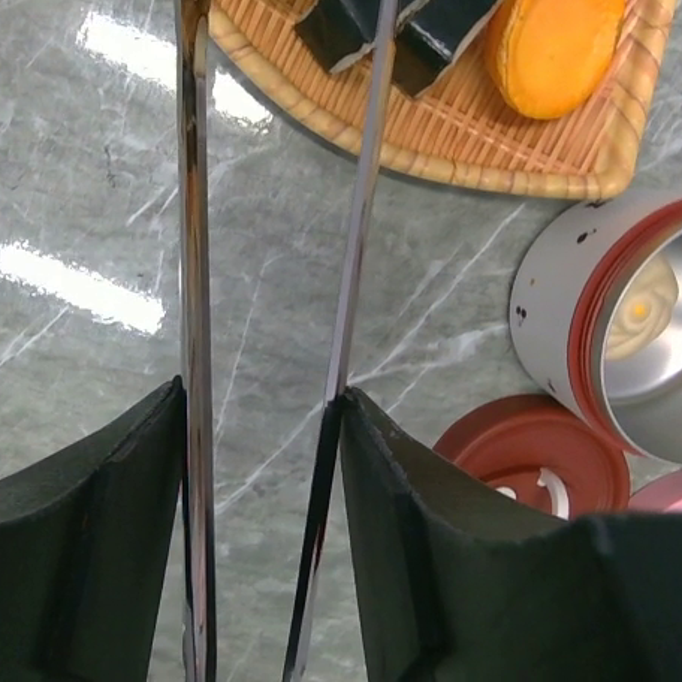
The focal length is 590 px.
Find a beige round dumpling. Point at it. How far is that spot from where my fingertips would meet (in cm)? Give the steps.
Where the fingertips would meet: at (263, 396), depth: about 14.9 cm
Beige round dumpling: at (642, 314), depth: about 25.1 cm
Ahead = object depth - fingertip depth = 25.1 - 14.9 = 10.2 cm
Right of the fingertips: about 16.0 cm
Down from the fingertips: about -2.3 cm
Distance = sqrt(ahead^2 + right^2 + down^2) = sqrt(10.2^2 + 16.0^2 + (-2.3)^2) = 19.1 cm
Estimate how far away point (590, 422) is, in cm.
24.8
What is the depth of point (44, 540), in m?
0.062
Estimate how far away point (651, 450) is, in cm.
24.5
